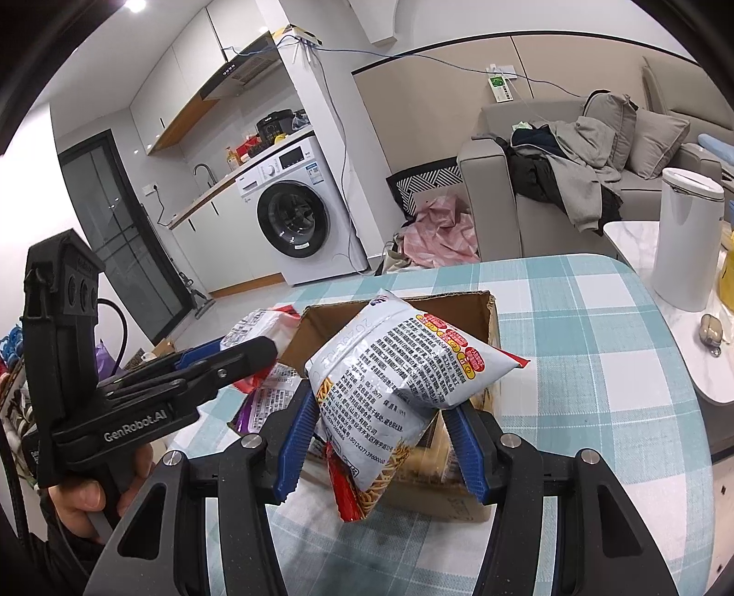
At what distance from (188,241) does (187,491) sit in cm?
328.1

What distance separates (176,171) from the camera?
2.65m

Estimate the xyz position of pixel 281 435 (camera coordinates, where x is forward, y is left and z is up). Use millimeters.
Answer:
(79, 27, -43)

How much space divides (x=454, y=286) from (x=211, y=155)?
3357mm

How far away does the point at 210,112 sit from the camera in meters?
2.31

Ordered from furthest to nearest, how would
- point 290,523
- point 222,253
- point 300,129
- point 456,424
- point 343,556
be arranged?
point 222,253 > point 300,129 > point 290,523 > point 343,556 > point 456,424

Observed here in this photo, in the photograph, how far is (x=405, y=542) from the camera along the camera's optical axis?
176 millimetres

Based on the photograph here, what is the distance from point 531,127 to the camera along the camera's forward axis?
138.3 centimetres

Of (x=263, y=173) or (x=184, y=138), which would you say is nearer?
(x=263, y=173)

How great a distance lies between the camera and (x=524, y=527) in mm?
39

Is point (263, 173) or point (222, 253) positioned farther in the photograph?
point (222, 253)

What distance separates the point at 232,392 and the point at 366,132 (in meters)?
1.98

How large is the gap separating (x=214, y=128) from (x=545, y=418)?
355.1 cm

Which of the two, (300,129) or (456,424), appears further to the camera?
(300,129)

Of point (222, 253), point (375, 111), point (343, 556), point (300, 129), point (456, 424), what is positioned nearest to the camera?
point (456, 424)

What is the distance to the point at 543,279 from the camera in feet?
1.29

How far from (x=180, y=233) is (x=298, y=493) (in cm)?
321.5

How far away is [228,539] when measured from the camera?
3.8 cm

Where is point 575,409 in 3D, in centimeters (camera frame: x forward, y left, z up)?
(21.1, -21.0, -10.9)

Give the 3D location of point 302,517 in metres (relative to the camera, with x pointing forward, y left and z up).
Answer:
(0.224, 0.071, -0.226)

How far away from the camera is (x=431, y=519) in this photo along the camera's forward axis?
18.7 cm

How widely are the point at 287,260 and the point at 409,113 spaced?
1.52m

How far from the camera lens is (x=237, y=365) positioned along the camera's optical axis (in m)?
0.15
